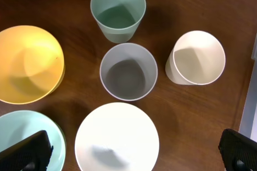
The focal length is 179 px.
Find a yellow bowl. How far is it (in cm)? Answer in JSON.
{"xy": [21, 62], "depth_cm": 30.1}
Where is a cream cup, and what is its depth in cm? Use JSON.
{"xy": [197, 57], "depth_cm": 30.9}
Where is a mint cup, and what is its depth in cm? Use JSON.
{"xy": [118, 10], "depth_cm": 31.2}
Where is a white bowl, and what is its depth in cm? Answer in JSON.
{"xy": [117, 142], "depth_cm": 29.3}
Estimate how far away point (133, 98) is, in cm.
27.5
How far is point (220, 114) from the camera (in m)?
0.319
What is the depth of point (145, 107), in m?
0.311
